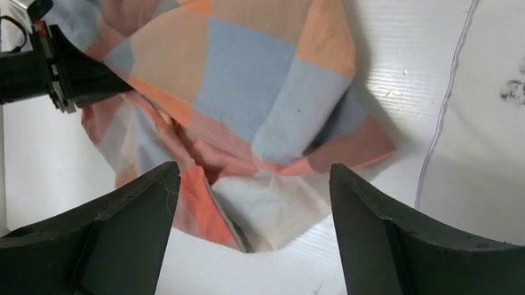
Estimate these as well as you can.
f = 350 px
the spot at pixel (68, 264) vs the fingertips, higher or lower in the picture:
Lower
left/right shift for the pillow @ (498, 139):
Right 7.0in
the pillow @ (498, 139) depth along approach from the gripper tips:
3.1in
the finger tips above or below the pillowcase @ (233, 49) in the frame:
Below
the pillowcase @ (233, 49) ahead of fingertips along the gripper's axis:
8.0in
